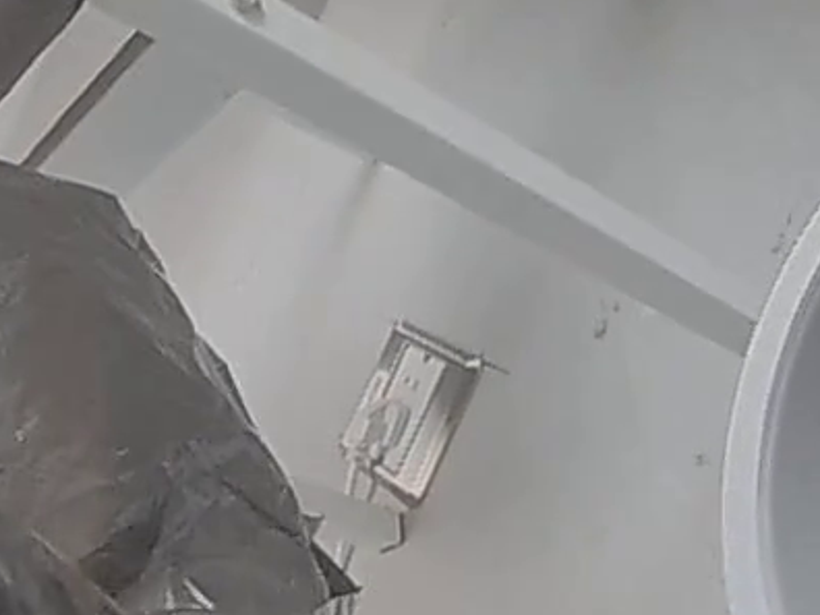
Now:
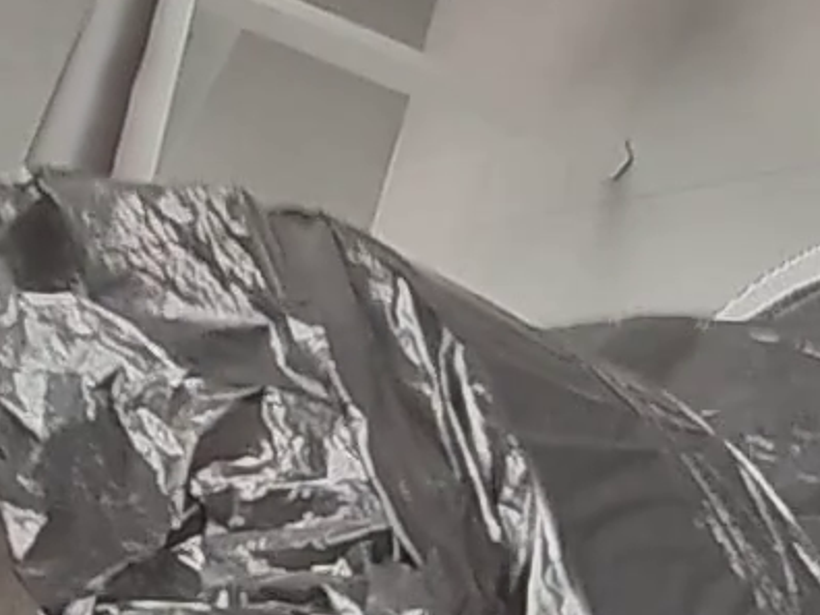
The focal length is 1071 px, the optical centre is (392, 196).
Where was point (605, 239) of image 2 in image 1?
[637, 10]
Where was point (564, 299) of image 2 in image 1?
[571, 69]
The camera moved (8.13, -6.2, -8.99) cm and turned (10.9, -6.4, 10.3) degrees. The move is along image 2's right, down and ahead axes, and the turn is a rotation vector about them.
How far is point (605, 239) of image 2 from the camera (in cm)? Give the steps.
In image 1: (637, 10)
Lens distortion: small
Without the rotation = (637, 10) rotated by (-10.9, 6.4, -10.3) degrees = (741, 160)
Disparity in x = 741 − 605 = 136 px
Pixels from centre = 741 − 392 = 349 px
Depth = (focal length × move right − pixels from centre × move ahead) / disparity = (1071 × 8.13 − 349 × (-8.99)) / 136 = (8707.23 − (-3137.51)) / 136 = 11844.74 / 136 = 87.1 cm
